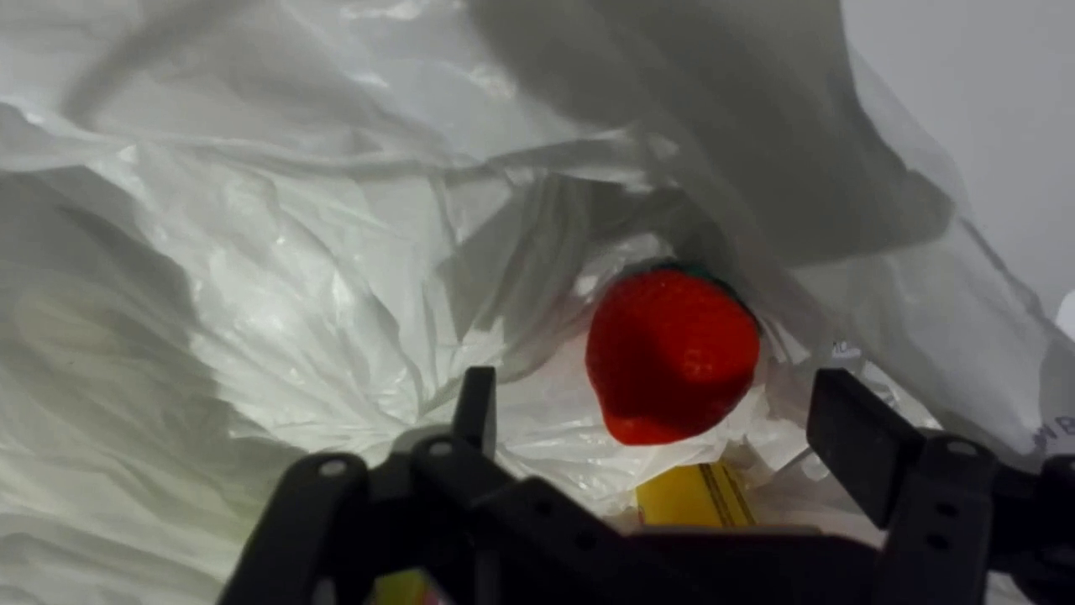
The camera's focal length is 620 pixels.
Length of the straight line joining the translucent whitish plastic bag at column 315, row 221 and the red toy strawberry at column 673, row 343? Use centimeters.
9.7 cm
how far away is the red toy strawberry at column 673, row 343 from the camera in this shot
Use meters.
0.153 m
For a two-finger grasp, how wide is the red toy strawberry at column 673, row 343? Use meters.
0.046 m
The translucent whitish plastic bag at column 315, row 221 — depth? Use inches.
6.3 in
